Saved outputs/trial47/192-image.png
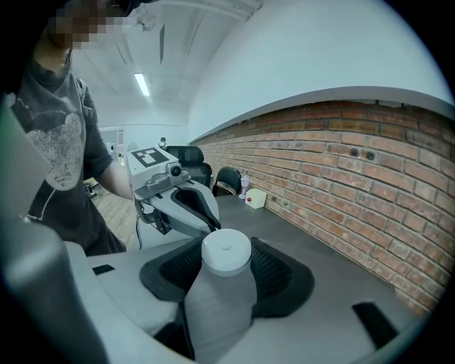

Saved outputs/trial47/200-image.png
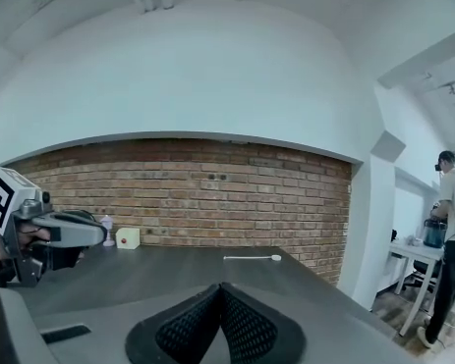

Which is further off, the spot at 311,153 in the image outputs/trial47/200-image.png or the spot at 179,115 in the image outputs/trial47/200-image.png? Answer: The spot at 311,153 in the image outputs/trial47/200-image.png
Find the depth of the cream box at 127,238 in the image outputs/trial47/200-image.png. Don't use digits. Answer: Seventy-two centimetres
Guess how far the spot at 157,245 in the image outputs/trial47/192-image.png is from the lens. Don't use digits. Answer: Thirty-five centimetres
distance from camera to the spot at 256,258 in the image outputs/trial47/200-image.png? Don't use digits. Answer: Seventy-two centimetres
